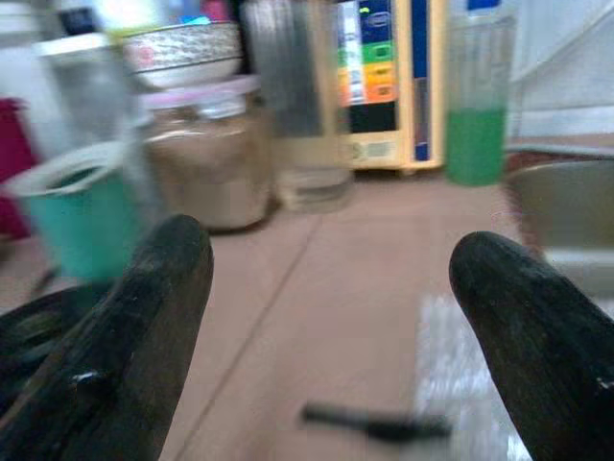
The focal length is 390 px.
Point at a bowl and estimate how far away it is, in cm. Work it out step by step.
Pixel: (186, 55)
Edges: (129, 62), (240, 48)
Size in pixels = √((240 − 129)² + (62 − 48)²) = 112 px
Physical size ≈ 10.6 cm
Depth = focal length × physical size / size in pixels = 390 × 10.6 / 112 = 36.9 cm
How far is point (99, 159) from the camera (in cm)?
37.1
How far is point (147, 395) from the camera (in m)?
0.064
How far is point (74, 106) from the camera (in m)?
0.412
